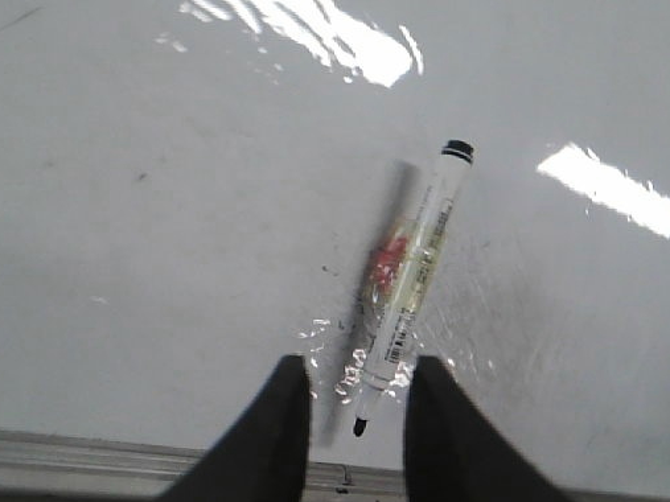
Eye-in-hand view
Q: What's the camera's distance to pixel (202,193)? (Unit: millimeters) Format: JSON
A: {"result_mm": 263}
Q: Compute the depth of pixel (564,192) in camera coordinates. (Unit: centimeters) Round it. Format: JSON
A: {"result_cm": 38}
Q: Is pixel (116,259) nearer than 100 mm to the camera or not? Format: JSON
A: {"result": false}
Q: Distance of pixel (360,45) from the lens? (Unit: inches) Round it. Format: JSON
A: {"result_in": 12}
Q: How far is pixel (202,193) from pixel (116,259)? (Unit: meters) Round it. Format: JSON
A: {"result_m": 0.04}
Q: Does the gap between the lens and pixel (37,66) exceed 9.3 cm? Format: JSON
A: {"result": true}
